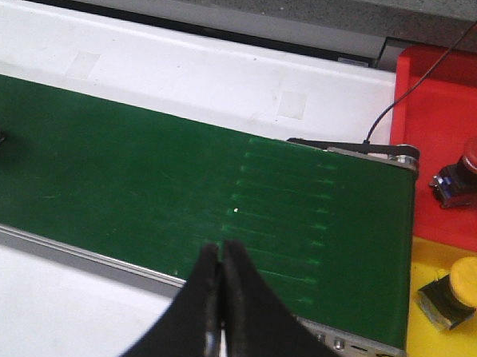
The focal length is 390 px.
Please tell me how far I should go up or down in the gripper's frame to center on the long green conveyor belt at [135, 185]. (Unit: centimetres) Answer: 6.3 centimetres down
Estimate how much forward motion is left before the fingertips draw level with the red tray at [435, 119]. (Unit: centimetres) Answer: 33.6 centimetres
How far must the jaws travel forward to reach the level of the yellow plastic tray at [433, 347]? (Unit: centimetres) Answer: 15.0 centimetres
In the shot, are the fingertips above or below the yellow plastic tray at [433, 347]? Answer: Above
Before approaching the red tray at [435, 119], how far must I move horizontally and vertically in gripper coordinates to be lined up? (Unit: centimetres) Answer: 24.4 centimetres right, then 3.5 centimetres down
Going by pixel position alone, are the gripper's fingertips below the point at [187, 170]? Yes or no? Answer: Yes
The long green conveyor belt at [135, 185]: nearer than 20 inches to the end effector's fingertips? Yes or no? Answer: Yes
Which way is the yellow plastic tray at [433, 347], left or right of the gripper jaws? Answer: Right
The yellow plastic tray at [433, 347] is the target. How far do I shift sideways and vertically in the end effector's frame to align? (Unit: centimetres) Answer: 17.4 centimetres right, then 18.1 centimetres down
